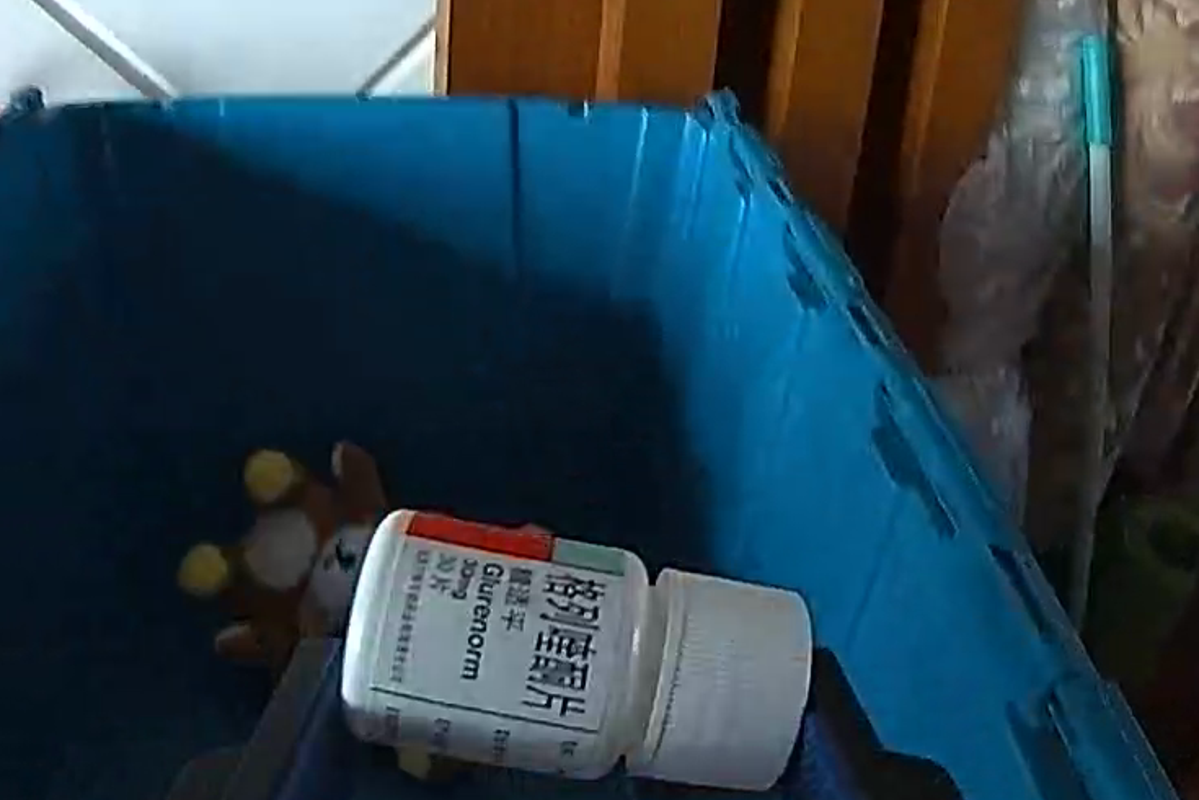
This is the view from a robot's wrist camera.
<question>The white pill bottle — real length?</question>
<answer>5.0 cm</answer>
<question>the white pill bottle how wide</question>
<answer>2.5 cm</answer>
